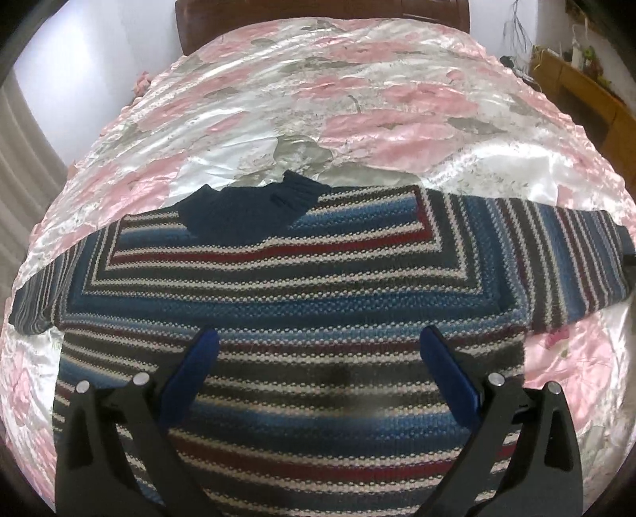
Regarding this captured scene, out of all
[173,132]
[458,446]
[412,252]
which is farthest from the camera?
[173,132]

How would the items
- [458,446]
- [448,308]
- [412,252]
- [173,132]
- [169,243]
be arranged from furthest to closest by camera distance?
[173,132] → [169,243] → [412,252] → [448,308] → [458,446]

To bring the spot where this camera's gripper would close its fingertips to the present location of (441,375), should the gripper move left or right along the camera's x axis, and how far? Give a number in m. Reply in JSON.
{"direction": "right", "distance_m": 0.053}

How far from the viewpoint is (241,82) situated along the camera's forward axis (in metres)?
0.532

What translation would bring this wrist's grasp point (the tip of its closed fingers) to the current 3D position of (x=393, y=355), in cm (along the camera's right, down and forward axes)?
(5.7, 3.6, 4.1)

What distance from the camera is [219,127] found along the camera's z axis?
0.398 m

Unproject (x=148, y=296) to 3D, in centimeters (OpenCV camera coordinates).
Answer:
(-18.8, 3.7, 22.0)

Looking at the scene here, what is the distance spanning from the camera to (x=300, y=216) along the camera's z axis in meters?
0.258

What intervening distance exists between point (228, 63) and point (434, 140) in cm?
83.3

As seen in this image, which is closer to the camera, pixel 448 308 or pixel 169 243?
pixel 448 308

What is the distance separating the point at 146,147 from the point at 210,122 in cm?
16.9

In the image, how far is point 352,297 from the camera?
203 millimetres

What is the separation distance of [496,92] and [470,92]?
104 millimetres

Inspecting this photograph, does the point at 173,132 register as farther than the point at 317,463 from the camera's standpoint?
Yes

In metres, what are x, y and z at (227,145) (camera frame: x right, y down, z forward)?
(-0.154, -0.197, 0.359)

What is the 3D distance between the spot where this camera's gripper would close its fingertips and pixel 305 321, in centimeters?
6.8

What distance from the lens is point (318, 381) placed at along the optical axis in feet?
0.553

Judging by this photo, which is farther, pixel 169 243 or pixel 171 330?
pixel 169 243

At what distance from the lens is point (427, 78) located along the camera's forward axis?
1.476ft

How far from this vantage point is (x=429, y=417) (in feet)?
0.454

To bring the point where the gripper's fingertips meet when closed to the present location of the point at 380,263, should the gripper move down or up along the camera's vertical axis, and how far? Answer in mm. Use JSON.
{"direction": "up", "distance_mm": 34}

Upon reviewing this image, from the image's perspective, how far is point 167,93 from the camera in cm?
58.5

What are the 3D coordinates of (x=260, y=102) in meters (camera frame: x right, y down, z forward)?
(-0.128, -0.347, 0.441)

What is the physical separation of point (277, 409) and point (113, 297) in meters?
0.239

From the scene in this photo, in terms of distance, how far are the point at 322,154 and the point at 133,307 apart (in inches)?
12.38

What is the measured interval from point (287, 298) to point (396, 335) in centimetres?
9.7

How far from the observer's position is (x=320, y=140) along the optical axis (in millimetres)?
343
